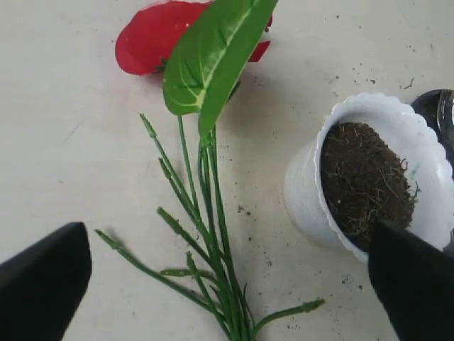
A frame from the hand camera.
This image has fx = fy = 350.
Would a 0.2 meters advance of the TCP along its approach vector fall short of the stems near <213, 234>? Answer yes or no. No
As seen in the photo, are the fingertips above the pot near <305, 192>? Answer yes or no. No
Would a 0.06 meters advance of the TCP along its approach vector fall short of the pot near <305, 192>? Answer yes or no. Yes
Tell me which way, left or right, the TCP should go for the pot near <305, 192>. Right
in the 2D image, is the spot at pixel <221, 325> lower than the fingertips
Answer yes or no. Yes
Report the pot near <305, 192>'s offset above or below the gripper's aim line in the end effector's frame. 0.038 meters down
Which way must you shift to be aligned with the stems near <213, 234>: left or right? Left
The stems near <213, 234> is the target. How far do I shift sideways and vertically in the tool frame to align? 0.011 meters to the left, 0.075 meters down
